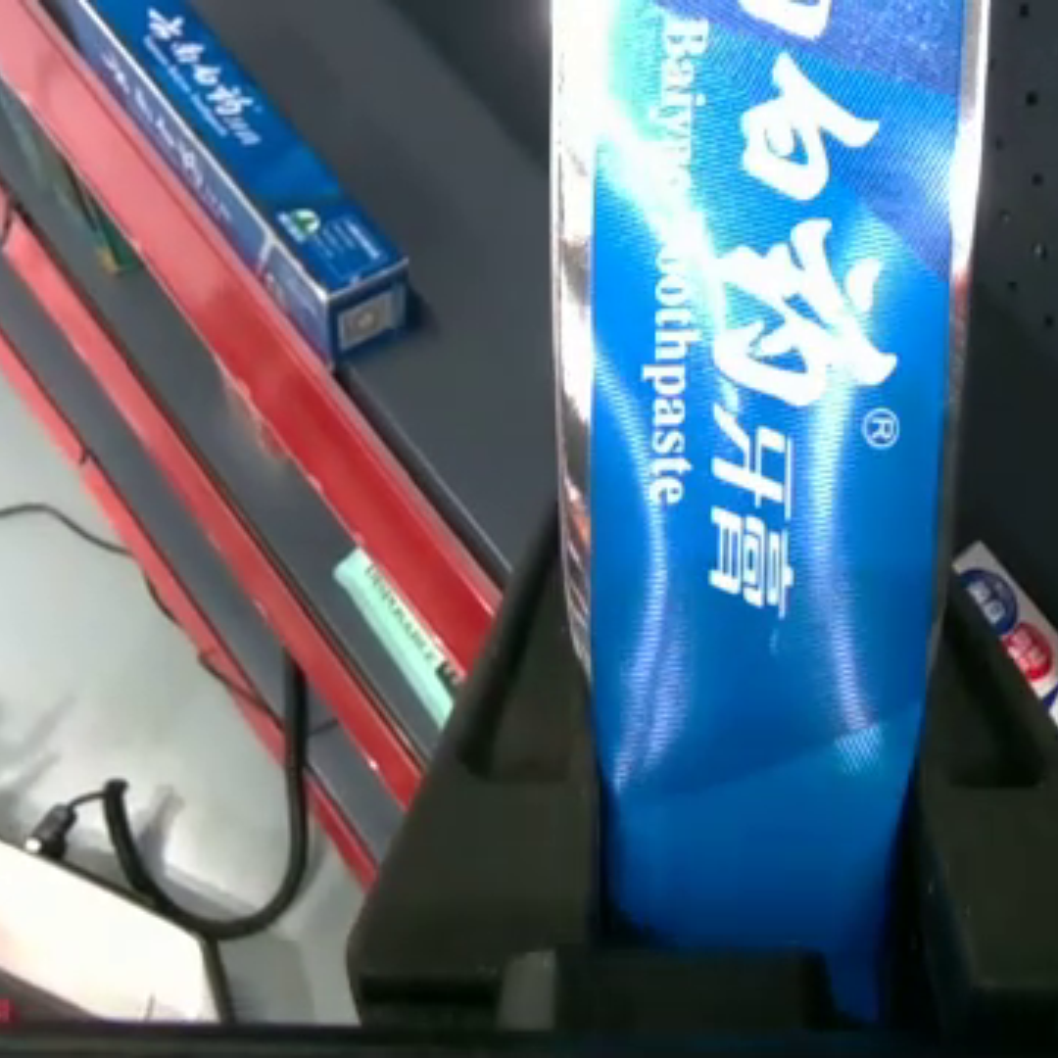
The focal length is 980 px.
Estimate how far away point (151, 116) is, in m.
0.383
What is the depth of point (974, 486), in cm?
43.7
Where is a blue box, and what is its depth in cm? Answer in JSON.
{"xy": [248, 163], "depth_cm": 35.9}
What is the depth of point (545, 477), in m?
0.376
